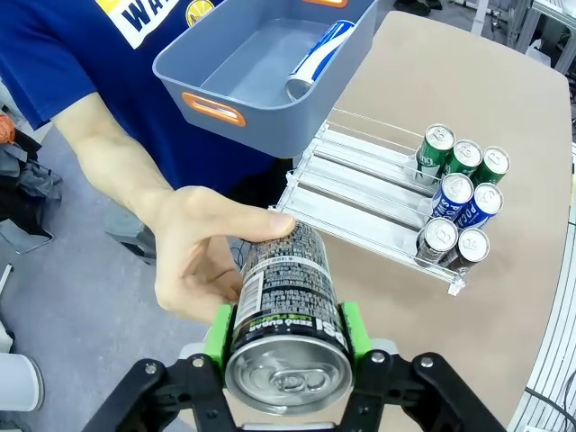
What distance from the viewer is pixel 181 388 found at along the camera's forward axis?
0.10 m

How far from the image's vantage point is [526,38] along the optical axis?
1175mm

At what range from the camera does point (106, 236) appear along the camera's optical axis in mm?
1735

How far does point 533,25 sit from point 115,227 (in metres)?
2.24

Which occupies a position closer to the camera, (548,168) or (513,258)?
(513,258)

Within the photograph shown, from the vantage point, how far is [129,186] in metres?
0.29

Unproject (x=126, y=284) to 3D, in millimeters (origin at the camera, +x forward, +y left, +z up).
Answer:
(1600, 891, -365)

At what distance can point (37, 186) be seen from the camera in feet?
5.51

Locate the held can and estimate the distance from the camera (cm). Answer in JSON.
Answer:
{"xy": [283, 278], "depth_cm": 13.9}

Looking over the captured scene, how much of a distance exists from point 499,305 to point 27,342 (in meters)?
2.49

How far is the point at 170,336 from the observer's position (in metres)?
1.46

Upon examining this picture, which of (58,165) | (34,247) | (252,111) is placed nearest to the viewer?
(252,111)

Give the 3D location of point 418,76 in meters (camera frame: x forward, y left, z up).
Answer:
(0.703, -0.320, 0.350)

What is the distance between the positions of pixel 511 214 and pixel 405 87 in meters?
0.38

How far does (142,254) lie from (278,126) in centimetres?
149.2

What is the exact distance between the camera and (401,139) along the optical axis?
2.124 ft

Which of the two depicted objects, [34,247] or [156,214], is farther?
[34,247]

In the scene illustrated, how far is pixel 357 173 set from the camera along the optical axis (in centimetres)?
63.0
